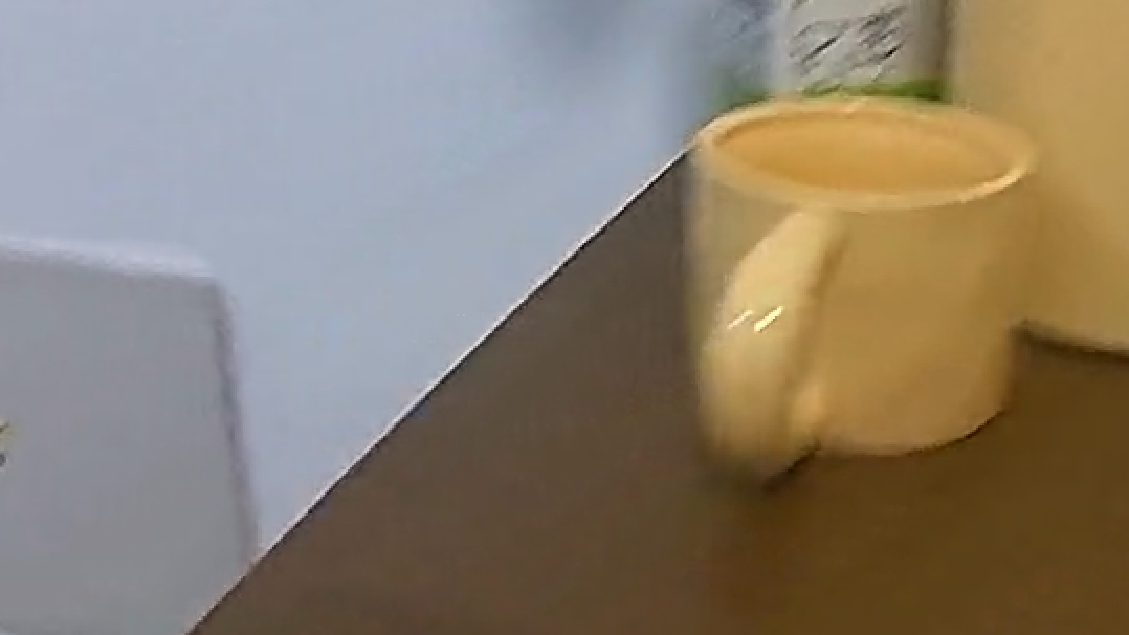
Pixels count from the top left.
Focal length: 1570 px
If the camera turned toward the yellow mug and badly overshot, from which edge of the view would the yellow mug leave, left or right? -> Left.
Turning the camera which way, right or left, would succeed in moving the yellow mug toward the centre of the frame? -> Right.
